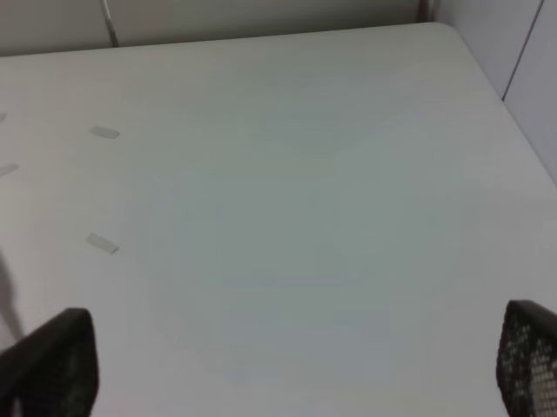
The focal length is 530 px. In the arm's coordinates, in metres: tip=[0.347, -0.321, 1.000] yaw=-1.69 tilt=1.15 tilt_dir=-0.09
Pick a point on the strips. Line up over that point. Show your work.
Strips: at (103, 243)
Going straight down, the gripper lands: below the picture
Error right in the picture: about -0.162 m
Error up in the picture: about 0.235 m
Picture right, in the arm's axes = (cos(yaw), sin(yaw)) = (cos(-1.69), sin(-1.69)) = (-0.119, -0.993)
Picture up, in the arm's axes = (-sin(yaw), cos(yaw)) = (0.993, -0.119)
Move = error right * picture right + error up * picture up = -0.162 * (-0.119, -0.993) + 0.235 * (0.993, -0.119) = (0.253, 0.133) m
New position = tip + move = (0.347, -0.321) + (0.253, 0.133) = (0.600, -0.188) m
Distance to move = sqrt(0.253^2 + 0.133^2) = 0.286 m
Lined up before moving (within 0.02 m)? 0.286 >= 0.02, so no
